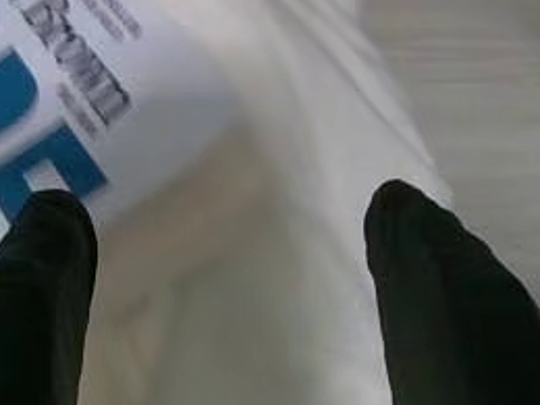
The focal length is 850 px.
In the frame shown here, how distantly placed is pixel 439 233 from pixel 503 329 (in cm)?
1.7

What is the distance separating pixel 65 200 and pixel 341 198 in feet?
0.621

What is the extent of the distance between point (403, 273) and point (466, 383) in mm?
20

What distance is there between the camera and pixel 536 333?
79mm

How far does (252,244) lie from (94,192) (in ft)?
0.211

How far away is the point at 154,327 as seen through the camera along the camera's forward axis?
0.764ft

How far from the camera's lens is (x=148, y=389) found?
9.08 inches

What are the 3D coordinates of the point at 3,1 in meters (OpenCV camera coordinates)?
(-0.079, -0.060, 0.242)

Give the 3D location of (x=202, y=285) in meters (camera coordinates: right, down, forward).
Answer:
(-0.020, 0.024, 0.246)

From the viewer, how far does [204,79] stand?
232 millimetres

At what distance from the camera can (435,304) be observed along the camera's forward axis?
86 millimetres

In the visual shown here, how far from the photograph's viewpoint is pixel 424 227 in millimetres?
95

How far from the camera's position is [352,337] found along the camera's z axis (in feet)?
0.918

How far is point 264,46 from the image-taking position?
10.67 inches

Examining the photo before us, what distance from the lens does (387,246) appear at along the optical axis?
101 millimetres

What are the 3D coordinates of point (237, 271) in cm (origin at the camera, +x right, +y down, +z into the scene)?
(-1.0, 2.0, 25.5)
